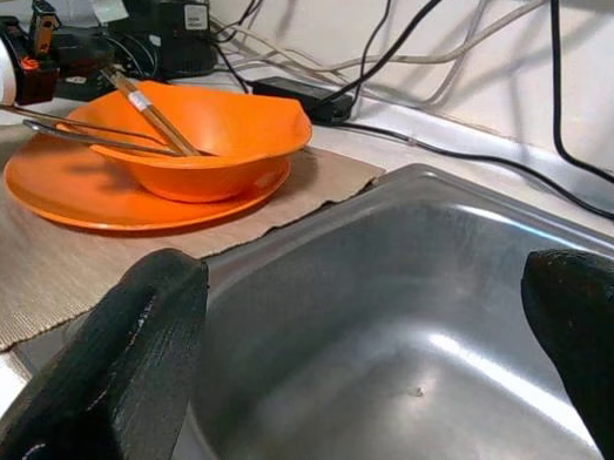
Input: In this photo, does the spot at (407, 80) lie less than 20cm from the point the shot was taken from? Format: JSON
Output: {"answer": false}
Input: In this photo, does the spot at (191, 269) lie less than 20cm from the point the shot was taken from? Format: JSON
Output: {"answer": true}
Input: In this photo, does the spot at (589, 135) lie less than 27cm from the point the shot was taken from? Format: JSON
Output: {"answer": false}
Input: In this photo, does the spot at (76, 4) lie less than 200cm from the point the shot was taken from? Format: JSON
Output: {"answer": true}
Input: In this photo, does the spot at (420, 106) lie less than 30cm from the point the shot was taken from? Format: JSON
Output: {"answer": false}
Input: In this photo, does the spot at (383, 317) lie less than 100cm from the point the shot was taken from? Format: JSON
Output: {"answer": true}
